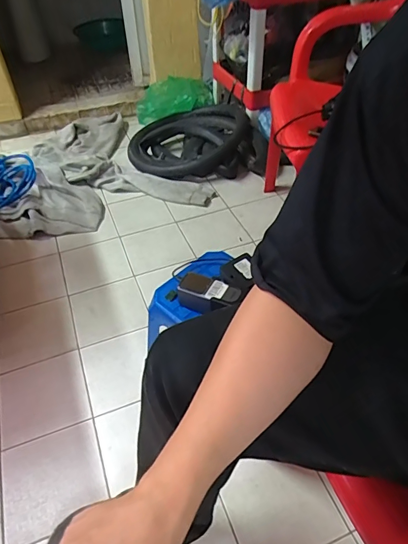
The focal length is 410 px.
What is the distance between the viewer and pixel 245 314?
381 mm

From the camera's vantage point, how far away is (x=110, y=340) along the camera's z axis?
42.70 inches

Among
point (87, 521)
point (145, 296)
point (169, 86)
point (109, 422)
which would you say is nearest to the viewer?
point (87, 521)

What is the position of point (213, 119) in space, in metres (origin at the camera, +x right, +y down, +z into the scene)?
(0.045, -0.698, 1.855)

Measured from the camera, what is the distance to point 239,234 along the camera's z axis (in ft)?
4.54

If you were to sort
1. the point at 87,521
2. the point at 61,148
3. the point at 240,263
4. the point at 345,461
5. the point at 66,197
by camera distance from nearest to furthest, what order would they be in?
1. the point at 87,521
2. the point at 345,461
3. the point at 240,263
4. the point at 66,197
5. the point at 61,148

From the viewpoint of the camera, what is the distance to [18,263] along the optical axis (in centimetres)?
133.0

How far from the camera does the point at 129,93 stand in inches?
88.70

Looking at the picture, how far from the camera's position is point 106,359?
104.5 cm

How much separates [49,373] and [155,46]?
164.9cm

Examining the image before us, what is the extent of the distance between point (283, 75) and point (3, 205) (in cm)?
132.2

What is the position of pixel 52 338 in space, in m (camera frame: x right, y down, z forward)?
(-0.415, 0.181, 1.110)

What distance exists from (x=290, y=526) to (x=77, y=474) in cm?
43.8

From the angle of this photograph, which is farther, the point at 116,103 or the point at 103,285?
the point at 116,103

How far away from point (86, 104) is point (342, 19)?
1.36m

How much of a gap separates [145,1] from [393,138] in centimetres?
201.8

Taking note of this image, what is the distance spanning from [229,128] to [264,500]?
1495 mm

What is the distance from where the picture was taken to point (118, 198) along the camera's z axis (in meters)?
1.58

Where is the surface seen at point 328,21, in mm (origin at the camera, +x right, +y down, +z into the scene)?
(373, -754, 1223)

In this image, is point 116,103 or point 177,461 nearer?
point 177,461

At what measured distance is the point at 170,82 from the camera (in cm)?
205.5

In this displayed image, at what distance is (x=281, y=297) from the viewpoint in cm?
36.5

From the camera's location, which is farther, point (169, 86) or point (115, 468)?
point (169, 86)
